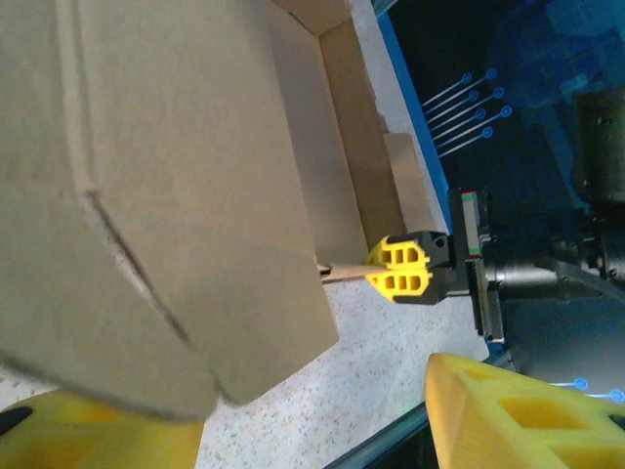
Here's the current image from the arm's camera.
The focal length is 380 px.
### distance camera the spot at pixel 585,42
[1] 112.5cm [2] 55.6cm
2

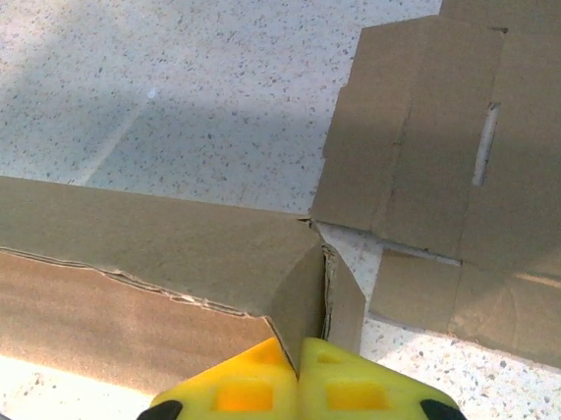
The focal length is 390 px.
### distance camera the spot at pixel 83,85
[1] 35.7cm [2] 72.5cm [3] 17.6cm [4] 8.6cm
1

